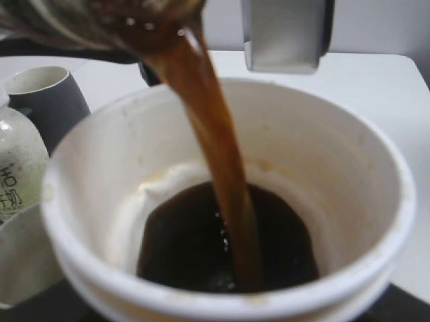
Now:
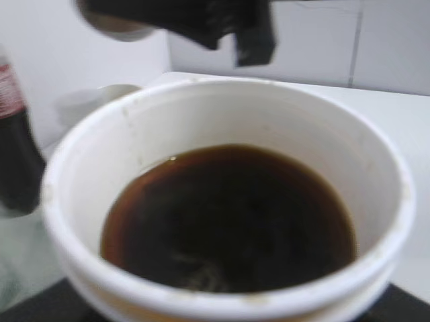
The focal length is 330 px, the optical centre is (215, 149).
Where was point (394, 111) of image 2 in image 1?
[337, 72]
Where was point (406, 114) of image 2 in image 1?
[348, 73]
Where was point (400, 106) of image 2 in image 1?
[342, 66]
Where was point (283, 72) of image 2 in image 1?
[227, 39]
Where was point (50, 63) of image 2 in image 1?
out of view
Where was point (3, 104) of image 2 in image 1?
out of view
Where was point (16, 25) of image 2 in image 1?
out of view
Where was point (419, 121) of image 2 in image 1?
[361, 79]
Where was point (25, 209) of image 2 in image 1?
out of view
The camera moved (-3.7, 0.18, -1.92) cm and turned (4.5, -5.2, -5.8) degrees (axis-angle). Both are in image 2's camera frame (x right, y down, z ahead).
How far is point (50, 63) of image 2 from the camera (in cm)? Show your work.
Same point in image 1: out of view, so can't triangulate
Depth: about 47.5 cm
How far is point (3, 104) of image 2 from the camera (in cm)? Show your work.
Same point in image 1: out of view, so can't triangulate
Depth: about 30.7 cm
